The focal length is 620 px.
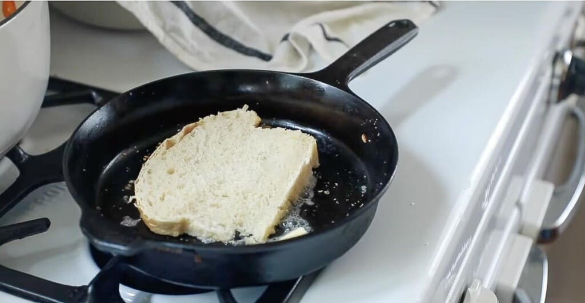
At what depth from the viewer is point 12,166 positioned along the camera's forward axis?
20.0 inches

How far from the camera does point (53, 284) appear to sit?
0.40 meters

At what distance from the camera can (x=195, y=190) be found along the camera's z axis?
454mm

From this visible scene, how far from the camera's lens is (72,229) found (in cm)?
46

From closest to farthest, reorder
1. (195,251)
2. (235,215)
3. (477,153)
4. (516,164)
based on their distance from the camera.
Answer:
(195,251) → (235,215) → (477,153) → (516,164)

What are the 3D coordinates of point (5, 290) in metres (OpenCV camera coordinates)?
(-0.18, 0.09, 0.40)

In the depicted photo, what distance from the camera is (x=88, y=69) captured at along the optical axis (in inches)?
26.1

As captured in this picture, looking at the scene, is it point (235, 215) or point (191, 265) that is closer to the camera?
point (191, 265)

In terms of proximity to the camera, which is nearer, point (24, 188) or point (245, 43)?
point (24, 188)

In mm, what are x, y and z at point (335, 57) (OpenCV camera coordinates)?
(45, -99, 655)

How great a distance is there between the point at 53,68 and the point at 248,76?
24cm

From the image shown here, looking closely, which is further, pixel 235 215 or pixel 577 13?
pixel 577 13

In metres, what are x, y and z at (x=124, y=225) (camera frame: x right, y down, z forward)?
(-0.11, 0.05, 0.42)

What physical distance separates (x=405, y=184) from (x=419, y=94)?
14cm

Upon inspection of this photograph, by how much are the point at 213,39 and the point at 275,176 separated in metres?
0.26

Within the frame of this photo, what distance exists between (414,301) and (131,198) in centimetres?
22

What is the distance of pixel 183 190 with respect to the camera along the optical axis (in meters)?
0.45

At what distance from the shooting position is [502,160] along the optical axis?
21.7 inches

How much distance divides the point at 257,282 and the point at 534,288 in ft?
1.44

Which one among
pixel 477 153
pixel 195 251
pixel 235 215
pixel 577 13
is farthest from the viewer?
pixel 577 13

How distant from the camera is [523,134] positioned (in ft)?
2.08

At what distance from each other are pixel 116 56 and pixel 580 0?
59 centimetres

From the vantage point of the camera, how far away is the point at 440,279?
409mm
